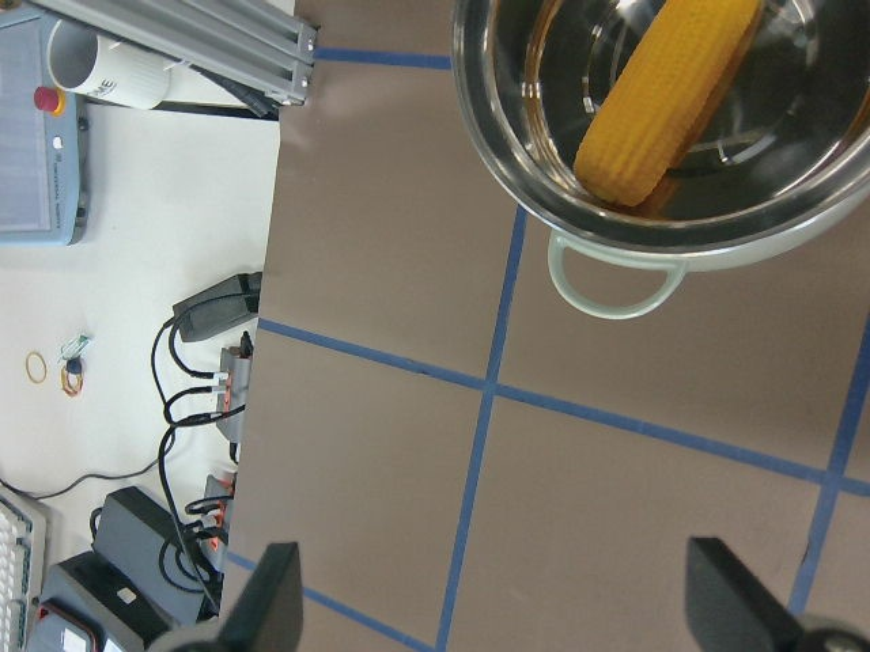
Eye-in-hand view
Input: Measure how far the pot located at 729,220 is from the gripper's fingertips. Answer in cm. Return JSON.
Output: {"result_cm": 21.9}
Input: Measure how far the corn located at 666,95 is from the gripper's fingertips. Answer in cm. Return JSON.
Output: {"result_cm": 28.7}
